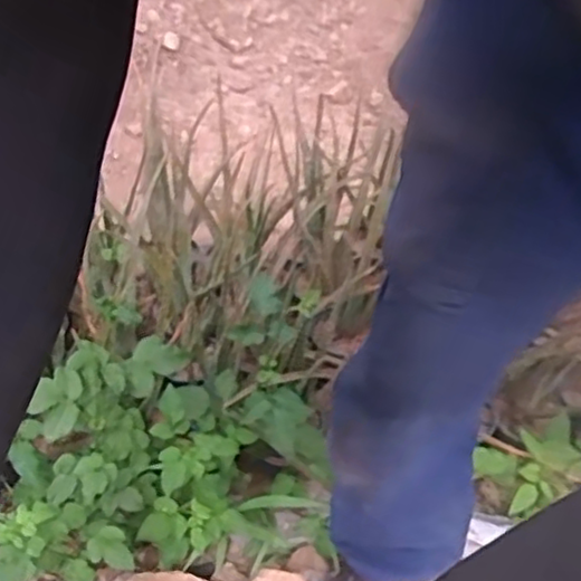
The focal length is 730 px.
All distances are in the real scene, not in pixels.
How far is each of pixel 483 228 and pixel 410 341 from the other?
9.5cm

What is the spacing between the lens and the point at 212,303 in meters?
1.172

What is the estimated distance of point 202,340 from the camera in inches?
45.34

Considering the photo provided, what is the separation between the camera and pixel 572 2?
1.785 feet

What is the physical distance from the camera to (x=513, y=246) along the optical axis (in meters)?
0.584

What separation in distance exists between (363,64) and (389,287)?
1.924 m

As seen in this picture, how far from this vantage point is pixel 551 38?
1.813 ft

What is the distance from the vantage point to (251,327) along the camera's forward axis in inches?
39.91

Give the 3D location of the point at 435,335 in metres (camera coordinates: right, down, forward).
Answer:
(0.105, 0.041, 0.591)

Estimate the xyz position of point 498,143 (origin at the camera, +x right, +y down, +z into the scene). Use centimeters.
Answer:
(13.6, -9.4, 56.5)

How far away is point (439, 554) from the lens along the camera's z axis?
767mm

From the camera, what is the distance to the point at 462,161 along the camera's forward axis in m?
0.570

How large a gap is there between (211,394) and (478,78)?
24.24 inches

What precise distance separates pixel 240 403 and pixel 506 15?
25.89 inches

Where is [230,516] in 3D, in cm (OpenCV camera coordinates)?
(-7.9, 30.0, 92.3)

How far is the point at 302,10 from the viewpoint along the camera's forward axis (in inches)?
102.41
